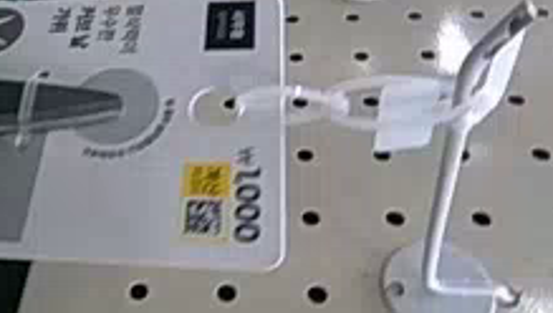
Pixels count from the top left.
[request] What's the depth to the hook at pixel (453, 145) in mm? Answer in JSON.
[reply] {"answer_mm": 134}
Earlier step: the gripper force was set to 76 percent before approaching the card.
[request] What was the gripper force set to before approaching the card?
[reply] The gripper force was set to 76 percent.
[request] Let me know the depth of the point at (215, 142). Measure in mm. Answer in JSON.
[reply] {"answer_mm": 118}
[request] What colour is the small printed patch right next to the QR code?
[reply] The patch is yellow.
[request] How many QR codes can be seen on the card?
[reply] One QR code.
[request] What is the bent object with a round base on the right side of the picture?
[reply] It is a hook.
